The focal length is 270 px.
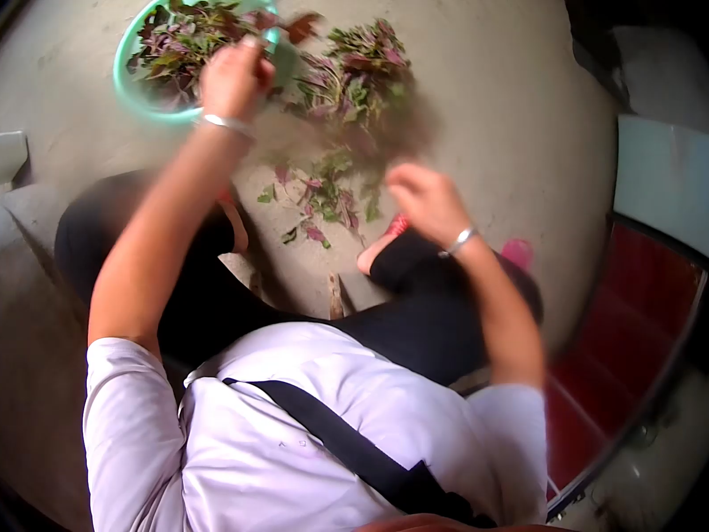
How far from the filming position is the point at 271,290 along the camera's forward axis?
2.234ft

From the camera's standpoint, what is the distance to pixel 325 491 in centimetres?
11.8

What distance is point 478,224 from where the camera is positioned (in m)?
0.785

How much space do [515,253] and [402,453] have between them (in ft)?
2.964

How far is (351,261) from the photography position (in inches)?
28.02

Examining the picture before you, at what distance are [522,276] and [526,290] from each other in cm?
5.9

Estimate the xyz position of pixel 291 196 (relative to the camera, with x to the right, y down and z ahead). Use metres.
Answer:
(-0.142, -0.159, 0.598)

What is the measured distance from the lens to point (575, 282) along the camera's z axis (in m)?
1.008

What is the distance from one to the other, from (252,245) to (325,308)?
260 mm

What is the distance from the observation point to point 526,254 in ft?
2.892

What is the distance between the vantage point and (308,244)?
0.658 m

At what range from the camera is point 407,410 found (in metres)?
0.194

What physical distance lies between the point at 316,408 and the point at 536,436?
216 mm

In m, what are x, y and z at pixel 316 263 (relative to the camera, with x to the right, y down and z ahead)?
(-0.096, -0.006, 0.683)

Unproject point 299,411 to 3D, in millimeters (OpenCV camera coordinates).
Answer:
(-40, 109, 181)

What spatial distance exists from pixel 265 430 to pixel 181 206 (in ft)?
0.546

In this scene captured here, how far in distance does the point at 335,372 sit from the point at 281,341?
89mm

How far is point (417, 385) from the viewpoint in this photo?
0.731 feet
